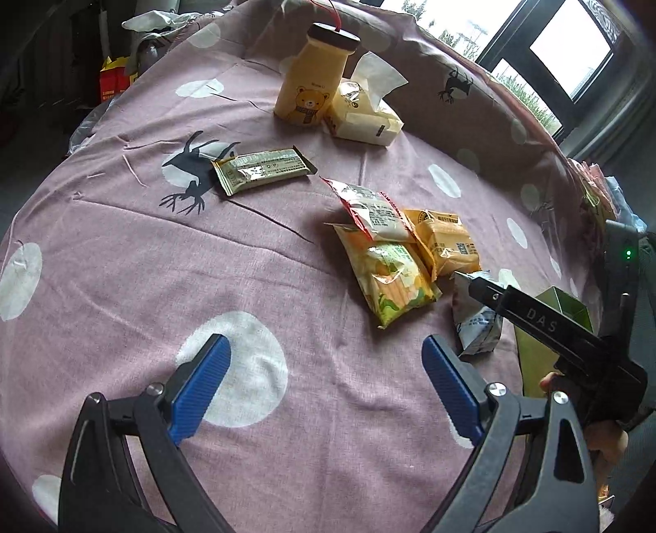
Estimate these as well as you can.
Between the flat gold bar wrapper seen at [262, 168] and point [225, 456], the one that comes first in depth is point [225, 456].
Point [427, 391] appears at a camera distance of 16.8 cm.
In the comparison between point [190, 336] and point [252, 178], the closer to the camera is point [190, 336].
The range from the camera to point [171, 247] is 14.8 cm.
